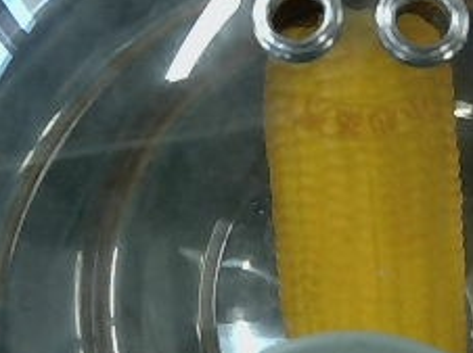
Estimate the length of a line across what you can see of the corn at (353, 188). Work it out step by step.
Actual size ~ 4.8 cm
Edge pixels: (272, 195), (460, 180)
Size in pixels = sqrt((460 - 272)**2 + (195 - 180)**2) = 189 px
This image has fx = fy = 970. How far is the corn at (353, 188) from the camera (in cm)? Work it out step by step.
Depth = focal length * actual size / size in pixels = 970 * 4.8 / 189 = 24.6 cm
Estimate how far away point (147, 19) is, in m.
0.223
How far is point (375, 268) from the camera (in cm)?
23.8
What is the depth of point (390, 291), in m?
0.239
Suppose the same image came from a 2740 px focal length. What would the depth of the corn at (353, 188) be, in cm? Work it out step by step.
Depth = focal length * actual size / size in pixels = 2740 * 4.8 / 189 = 69.6 cm
